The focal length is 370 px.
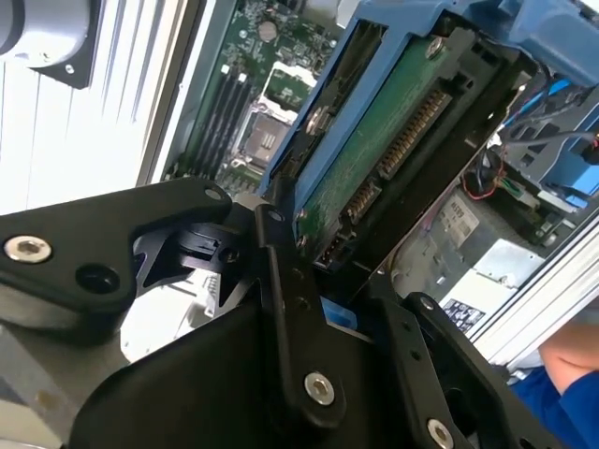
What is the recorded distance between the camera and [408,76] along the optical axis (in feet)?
0.329

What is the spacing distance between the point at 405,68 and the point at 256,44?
370 millimetres

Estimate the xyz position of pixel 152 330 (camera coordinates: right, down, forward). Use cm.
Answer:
(-27.2, 20.2, 69.1)

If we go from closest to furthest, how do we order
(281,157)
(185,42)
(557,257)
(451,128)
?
(451,128) < (281,157) < (185,42) < (557,257)

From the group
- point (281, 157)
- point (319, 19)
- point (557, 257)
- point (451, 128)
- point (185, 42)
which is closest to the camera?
point (451, 128)

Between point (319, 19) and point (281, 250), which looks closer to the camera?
point (281, 250)

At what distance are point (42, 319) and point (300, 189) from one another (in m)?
0.094

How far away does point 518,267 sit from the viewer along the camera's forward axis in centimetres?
39.1

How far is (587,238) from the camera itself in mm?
371

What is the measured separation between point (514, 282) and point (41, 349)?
0.442 meters

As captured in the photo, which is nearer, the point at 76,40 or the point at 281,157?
the point at 281,157

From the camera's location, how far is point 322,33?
420 millimetres

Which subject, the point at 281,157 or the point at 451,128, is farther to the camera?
the point at 281,157

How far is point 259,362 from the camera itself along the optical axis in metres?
0.074

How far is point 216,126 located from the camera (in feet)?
1.539

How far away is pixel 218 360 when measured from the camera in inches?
2.75

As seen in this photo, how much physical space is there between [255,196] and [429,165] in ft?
0.189

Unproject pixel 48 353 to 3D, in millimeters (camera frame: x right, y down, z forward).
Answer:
(-41, 21, 60)

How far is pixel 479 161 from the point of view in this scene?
0.431 metres

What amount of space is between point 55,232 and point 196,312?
0.611 meters

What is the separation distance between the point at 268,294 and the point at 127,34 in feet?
1.578

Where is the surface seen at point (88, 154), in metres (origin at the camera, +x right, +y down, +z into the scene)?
(-0.297, -0.097, 0.523)

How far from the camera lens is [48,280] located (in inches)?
2.42
